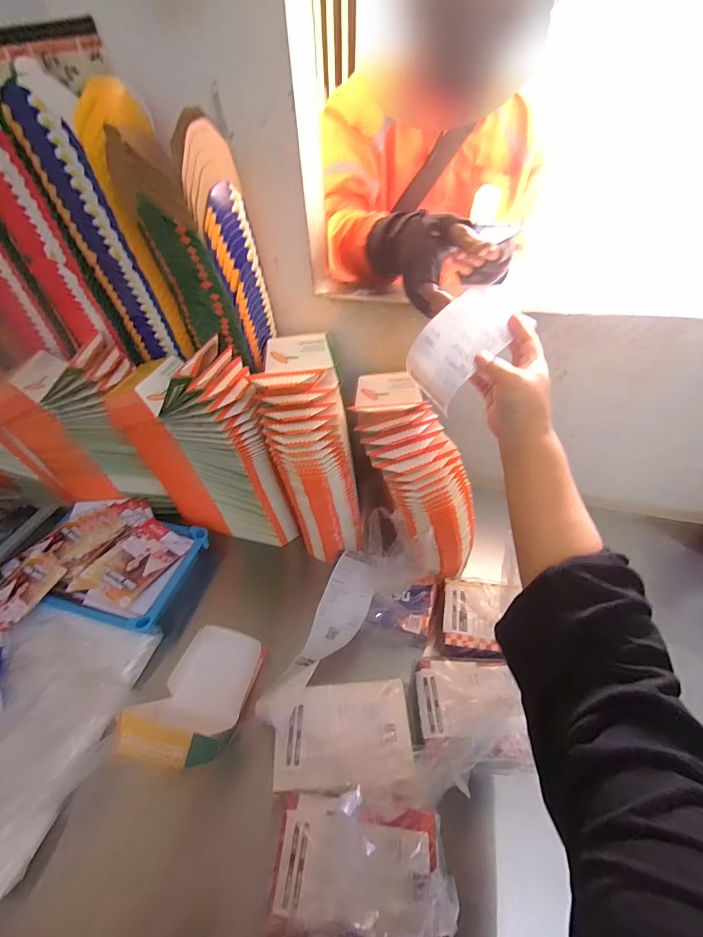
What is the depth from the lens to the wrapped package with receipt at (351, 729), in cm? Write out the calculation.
Opposite edges: (274, 741), (411, 741)
Physical span parallel to the image plane: about 17.7 cm
Span in pixels = 411 - 274 = 137 px
Focal length: about 370 px
Depth = focal length * physical span / span in pixels = 370 * 17.7 / 137 = 47.8 cm
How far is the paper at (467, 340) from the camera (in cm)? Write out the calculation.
Opposite edges: (510, 292), (421, 390)
Physical span parallel to the image plane: about 15.3 cm
Span in pixels = sqrt((510 - 421)^2 + (390 - 292)^2) = 132 px
Depth = focal length * physical span / span in pixels = 370 * 15.3 / 132 = 42.9 cm
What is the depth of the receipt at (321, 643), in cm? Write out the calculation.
Opposite edges: (367, 561), (273, 726)
Physical span parallel to the image plane: about 29.5 cm
Span in pixels = sqrt((367 - 273)^2 + (726 - 561)^2) = 190 px
Depth = focal length * physical span / span in pixels = 370 * 29.5 / 190 = 57.4 cm
